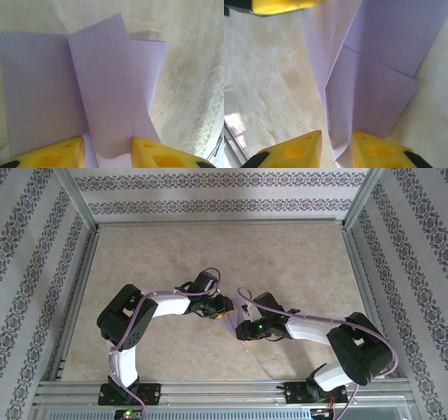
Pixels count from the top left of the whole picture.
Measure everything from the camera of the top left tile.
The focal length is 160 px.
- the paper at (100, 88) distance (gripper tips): 1.5 inches
